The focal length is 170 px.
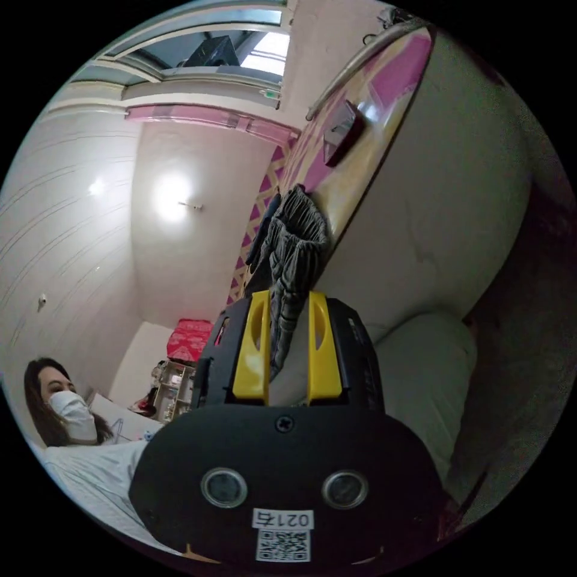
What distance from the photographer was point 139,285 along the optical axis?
9.112 ft

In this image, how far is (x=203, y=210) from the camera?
6.942 ft

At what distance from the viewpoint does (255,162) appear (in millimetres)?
1776

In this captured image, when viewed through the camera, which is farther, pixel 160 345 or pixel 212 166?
pixel 160 345

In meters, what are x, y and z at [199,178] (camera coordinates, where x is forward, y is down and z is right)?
(1.824, -1.552, -1.237)

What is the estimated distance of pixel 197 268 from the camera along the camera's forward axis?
107.12 inches

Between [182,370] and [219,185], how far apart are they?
3522 millimetres

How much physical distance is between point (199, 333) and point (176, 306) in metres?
0.769

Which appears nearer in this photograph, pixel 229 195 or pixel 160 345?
pixel 229 195

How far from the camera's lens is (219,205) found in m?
2.101

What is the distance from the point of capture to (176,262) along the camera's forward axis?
2602mm

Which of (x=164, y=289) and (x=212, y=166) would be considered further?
(x=164, y=289)

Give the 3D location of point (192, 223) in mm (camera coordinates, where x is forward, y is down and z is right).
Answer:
(2224, -1050, -1489)

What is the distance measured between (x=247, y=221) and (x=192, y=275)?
1466 mm

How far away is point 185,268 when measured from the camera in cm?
270.2

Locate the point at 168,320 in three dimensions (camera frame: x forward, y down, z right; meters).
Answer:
(3.449, 0.636, -2.898)

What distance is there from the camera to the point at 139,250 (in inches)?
92.01

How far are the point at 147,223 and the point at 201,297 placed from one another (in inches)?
67.06

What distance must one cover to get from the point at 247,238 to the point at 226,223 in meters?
0.394

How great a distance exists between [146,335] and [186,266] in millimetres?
2260

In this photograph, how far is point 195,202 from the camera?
2029 millimetres
